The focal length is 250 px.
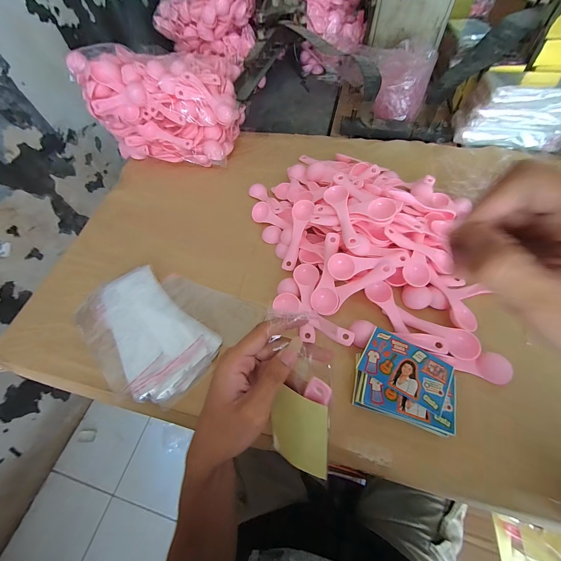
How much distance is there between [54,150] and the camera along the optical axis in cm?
81.8

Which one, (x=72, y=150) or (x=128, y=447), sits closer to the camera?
(x=72, y=150)

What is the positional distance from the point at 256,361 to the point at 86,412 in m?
1.338

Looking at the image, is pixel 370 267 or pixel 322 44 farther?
pixel 322 44

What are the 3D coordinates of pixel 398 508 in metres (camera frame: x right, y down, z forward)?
(0.217, 0.418, 0.450)

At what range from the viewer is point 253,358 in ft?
0.702

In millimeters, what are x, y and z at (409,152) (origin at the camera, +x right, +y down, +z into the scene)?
(287, -285, 545)

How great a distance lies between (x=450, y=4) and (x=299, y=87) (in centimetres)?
38.0

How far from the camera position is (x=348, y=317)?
33.3 centimetres

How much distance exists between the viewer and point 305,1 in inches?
25.65

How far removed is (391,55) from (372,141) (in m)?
0.175

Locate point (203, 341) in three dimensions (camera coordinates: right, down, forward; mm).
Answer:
(-99, 78, 315)

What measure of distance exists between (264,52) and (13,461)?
1565 millimetres

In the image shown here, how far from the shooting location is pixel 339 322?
1.086 ft

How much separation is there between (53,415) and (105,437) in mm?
221

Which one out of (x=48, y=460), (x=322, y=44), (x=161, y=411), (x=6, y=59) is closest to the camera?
(x=161, y=411)

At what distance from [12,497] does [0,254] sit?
907 mm

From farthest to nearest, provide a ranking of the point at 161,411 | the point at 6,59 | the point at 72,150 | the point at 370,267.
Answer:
1. the point at 72,150
2. the point at 6,59
3. the point at 370,267
4. the point at 161,411

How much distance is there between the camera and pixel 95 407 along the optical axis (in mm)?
1111

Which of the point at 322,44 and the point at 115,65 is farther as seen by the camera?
the point at 322,44

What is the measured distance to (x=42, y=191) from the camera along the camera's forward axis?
2.659ft

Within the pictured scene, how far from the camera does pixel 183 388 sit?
0.295 metres

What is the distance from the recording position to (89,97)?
1.572ft
